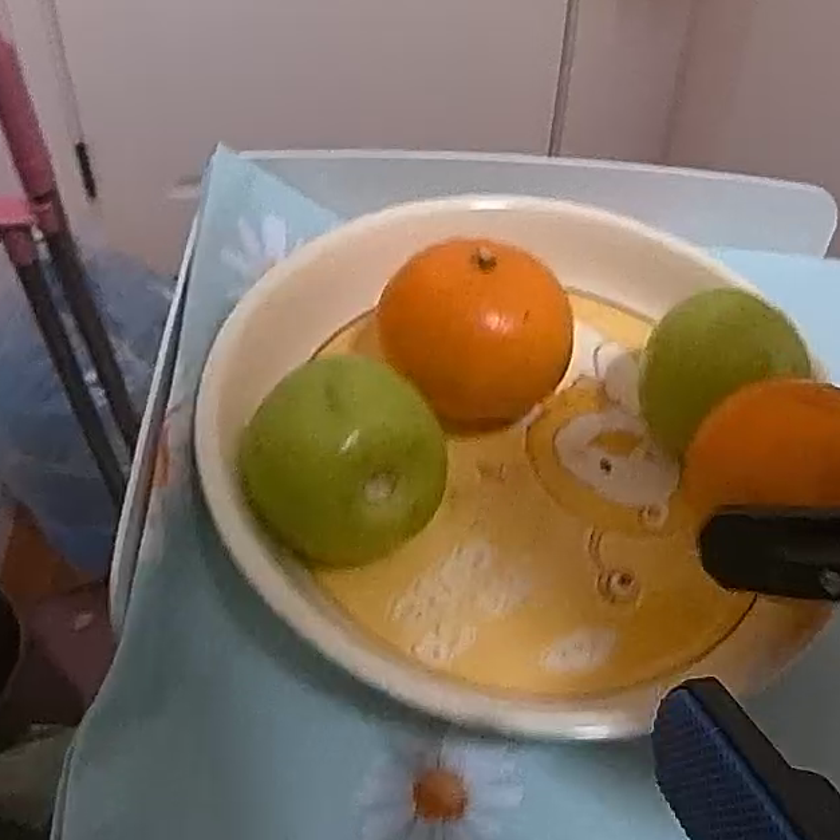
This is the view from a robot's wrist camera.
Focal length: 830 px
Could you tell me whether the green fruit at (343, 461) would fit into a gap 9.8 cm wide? Yes
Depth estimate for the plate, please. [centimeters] 21.7 cm
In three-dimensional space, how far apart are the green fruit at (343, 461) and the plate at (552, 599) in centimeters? 7.2 cm
